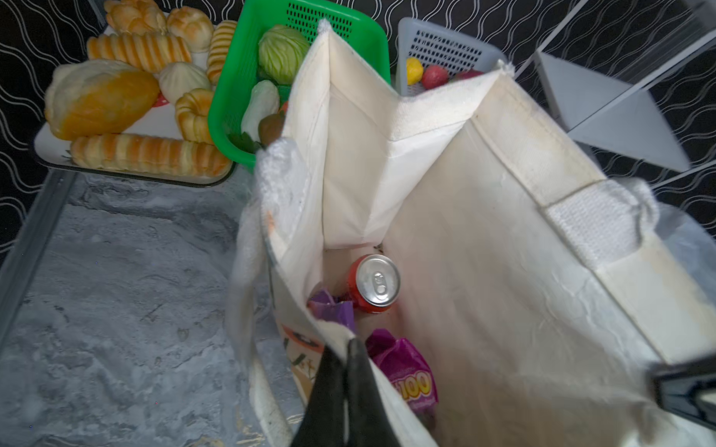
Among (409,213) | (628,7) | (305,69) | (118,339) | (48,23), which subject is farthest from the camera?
(628,7)

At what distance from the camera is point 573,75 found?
0.506 metres

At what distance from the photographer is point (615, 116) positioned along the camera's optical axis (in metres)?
0.487

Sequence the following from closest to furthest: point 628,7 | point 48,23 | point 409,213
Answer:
1. point 409,213
2. point 48,23
3. point 628,7

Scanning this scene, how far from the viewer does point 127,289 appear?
0.319 metres

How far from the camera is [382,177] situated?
7.84 inches

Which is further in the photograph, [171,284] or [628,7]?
[628,7]

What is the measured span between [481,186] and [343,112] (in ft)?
0.359

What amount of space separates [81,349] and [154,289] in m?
0.083

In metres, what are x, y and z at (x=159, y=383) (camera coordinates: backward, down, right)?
(-0.300, 0.171, -0.229)

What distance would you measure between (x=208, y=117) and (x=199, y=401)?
326 mm

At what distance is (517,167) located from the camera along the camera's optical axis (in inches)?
6.49

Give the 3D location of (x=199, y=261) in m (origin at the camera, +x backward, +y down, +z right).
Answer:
(-0.354, 0.048, -0.221)

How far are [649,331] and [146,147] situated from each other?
51.3 centimetres

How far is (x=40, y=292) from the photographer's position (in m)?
0.293

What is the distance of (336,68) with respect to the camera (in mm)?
152

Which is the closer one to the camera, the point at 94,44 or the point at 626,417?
the point at 626,417

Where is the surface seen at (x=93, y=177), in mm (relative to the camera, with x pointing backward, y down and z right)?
(-347, -61, -376)

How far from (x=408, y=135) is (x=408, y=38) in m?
0.508

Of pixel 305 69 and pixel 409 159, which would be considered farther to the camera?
pixel 409 159

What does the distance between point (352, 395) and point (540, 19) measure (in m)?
0.782

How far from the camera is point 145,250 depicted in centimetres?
33.8

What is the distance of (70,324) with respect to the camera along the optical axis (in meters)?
0.293
